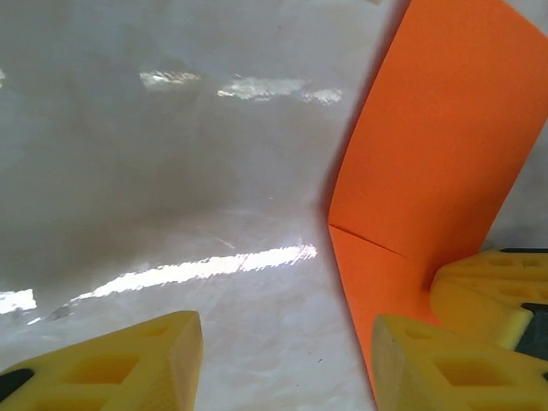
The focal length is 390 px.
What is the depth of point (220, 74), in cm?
11.0
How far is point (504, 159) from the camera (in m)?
0.173
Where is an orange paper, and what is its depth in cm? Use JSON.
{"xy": [471, 80], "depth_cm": 15.0}
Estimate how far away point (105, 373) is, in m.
0.073
